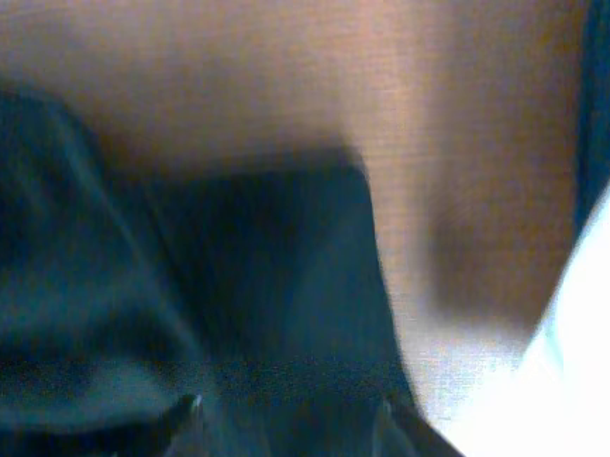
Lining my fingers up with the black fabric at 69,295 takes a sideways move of 9 cm left.
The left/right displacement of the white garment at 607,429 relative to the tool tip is 7 cm right.
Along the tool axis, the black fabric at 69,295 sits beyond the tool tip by 9 cm.
